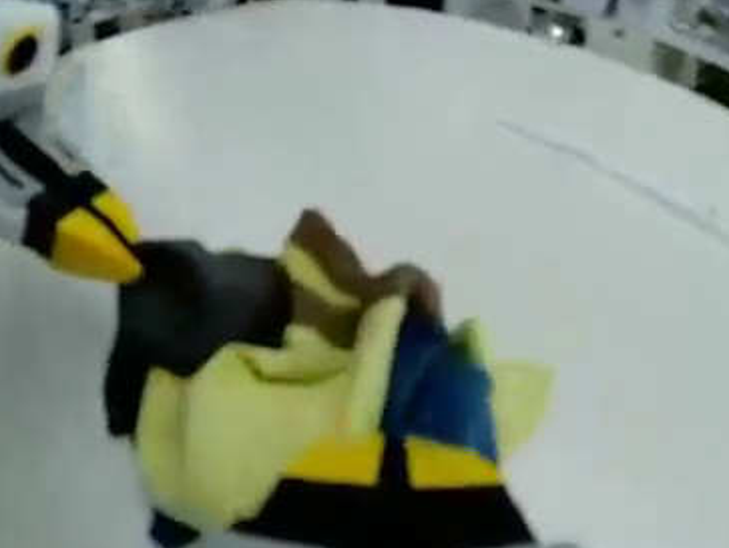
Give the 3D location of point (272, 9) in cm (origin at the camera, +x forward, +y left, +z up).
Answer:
(132.0, 35.7, 97.6)

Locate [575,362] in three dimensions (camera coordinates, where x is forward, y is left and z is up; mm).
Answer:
(205, -113, -50)

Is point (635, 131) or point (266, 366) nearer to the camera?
point (266, 366)

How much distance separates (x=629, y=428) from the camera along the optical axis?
0.568 feet

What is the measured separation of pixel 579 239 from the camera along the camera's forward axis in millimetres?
287

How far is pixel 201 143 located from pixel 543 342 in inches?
14.97

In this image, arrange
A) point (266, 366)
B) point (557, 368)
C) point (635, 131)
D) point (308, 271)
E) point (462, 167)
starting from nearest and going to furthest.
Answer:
point (266, 366) < point (308, 271) < point (557, 368) < point (462, 167) < point (635, 131)

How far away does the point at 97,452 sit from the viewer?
0.17 meters

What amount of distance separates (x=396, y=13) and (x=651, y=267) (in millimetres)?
1181

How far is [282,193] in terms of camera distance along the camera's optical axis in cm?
33.4

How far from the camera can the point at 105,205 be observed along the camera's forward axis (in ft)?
0.63

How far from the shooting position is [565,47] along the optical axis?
84.8 cm

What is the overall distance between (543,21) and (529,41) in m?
2.20

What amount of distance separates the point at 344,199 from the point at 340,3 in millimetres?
1446

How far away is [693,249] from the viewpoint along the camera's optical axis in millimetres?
275

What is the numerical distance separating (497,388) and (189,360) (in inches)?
5.51

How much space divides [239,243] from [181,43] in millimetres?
919

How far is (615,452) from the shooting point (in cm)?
16.5

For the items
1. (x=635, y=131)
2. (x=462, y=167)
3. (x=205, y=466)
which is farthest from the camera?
(x=635, y=131)

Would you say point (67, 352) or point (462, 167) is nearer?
point (67, 352)

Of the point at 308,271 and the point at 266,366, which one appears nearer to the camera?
the point at 266,366

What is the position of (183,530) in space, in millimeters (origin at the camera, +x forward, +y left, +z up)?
(141, 76, -109)

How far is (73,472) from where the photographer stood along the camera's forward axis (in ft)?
0.51
